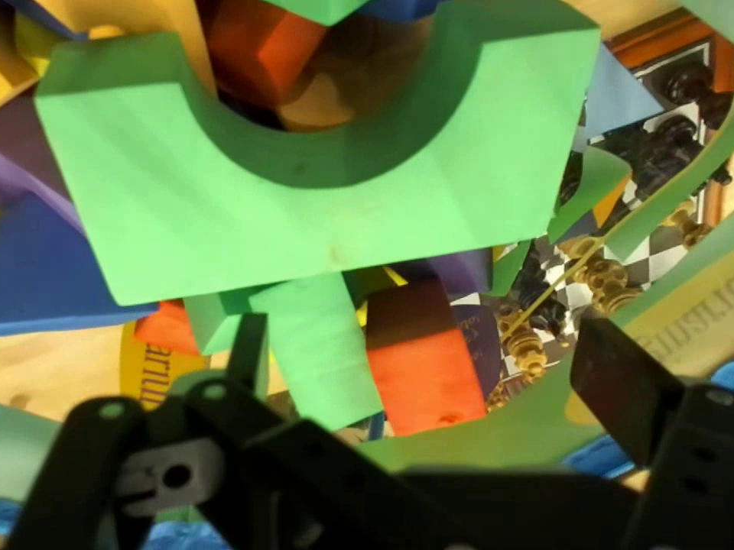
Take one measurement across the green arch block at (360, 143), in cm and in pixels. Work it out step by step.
Real size ≈ 15.0 cm
Endpoints: (63, 178), (579, 119)
Size in pixels = √((579 − 63)² + (178 − 119)²) = 519 px
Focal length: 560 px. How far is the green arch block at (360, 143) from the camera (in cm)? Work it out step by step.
Depth = focal length × real size ÷ size in pixels = 560 × 15.0 ÷ 519 = 16.2 cm
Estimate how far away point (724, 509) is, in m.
0.079
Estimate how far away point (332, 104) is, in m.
0.215
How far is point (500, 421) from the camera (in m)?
0.230
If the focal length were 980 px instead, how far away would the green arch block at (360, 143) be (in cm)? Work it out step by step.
Depth = focal length × real size ÷ size in pixels = 980 × 15.0 ÷ 519 = 28.3 cm
